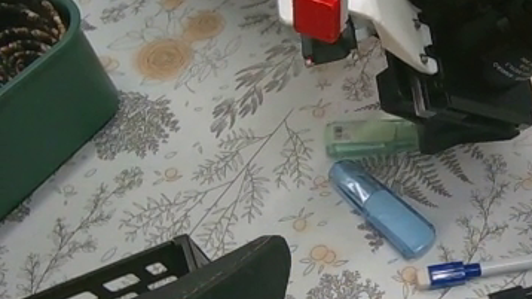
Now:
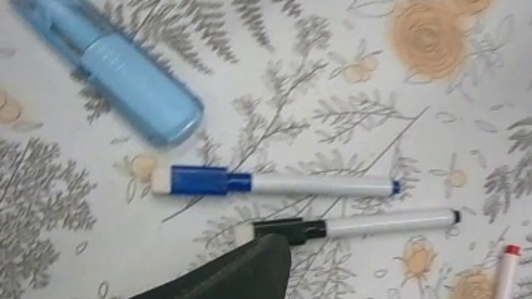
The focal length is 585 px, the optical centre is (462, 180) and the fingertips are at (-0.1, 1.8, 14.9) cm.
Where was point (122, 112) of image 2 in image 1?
[390, 241]
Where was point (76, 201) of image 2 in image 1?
out of view
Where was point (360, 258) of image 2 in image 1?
out of view
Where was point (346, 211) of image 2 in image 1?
out of view
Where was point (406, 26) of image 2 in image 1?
out of view
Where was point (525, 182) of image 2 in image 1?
out of view
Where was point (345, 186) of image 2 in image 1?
out of view
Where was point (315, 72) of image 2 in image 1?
[503, 189]
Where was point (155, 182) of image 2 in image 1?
[420, 280]
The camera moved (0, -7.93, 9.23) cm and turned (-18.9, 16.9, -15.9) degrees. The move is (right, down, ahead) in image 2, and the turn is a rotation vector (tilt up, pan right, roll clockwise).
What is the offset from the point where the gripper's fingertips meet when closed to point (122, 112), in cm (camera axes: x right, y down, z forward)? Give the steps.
Same point in image 1: (390, 241)
Lens distortion: small
Corrected for the turn = (390, 241) rotated by (18.9, -16.9, 15.9) degrees = (211, -8)
Shift in y = -8 - 112 = -120 px
Pixels from centre = -8 - 180 = -188 px
Depth = (focal length * move down - pixels from centre * move ahead) / shift = (585 * (-7.93) - (-188) * 9.23) / (-120) = (-4639.05 - (-1735.24)) / (-120) = -2903.81 / (-120) = 24.2 cm
Right of the camera ~ -14.2 cm
Down from the camera ~ -2.9 cm
Offset = (right, down, depth) - fingertips = (-14.2, -2.9, 24.2) - (-0.1, 1.8, 14.9) = (-14.1, -4.7, 9.3) cm
Between the fingers? no
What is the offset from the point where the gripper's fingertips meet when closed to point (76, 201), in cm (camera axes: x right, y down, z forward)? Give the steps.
Same point in image 1: out of view, so can't triangulate
Depth by eye ~ 23.9 cm
Right of the camera ~ -16.0 cm
Down from the camera ~ 0.9 cm
Offset = (right, down, depth) - fingertips = (-16.0, 0.9, 23.9) - (-0.1, 1.8, 14.9) = (-15.9, -0.9, 9.0) cm
Between the fingers? no
